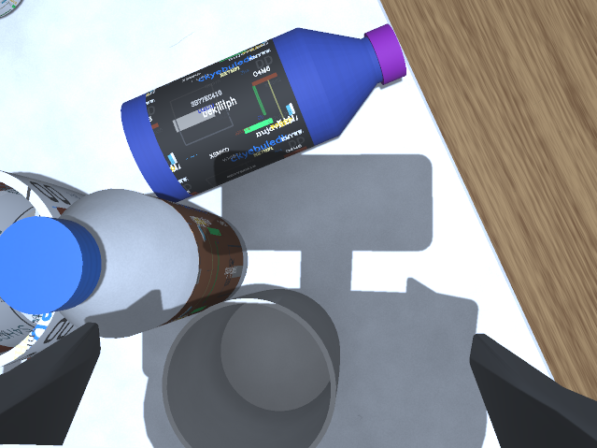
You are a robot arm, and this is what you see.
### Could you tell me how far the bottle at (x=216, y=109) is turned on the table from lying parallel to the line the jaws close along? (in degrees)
23

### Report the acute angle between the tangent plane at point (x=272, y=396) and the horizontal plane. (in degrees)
0

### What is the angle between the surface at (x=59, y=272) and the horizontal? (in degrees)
0

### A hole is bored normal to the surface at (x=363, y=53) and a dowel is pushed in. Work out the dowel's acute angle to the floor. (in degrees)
59

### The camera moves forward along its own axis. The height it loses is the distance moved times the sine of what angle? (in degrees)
83

